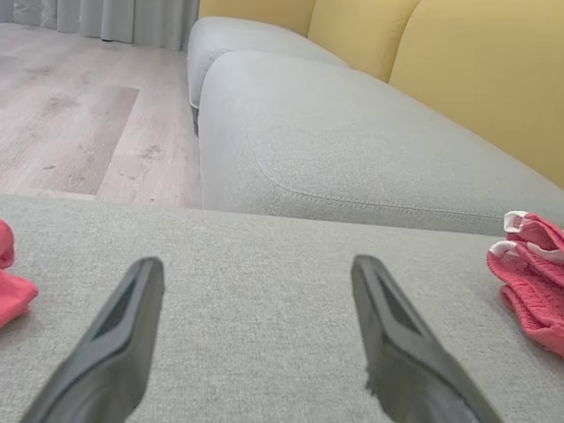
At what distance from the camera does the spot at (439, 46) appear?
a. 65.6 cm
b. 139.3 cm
b.
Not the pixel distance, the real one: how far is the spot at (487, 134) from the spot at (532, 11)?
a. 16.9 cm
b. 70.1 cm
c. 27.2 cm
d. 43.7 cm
c.
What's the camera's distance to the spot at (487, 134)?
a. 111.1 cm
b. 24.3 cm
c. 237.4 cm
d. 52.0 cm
a.
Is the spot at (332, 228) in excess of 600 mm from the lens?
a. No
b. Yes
a.
